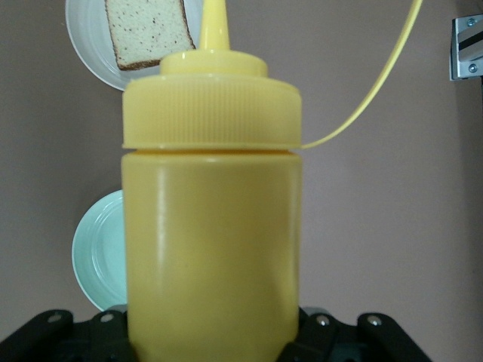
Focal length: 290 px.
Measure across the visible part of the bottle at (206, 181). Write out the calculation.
Real size ≈ 5.3 cm
Endpoints: (122, 181), (300, 181)
Size in pixels = 300 - 122 = 178 px
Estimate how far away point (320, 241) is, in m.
0.431
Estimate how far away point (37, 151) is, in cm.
41.5
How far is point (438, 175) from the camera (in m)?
0.423
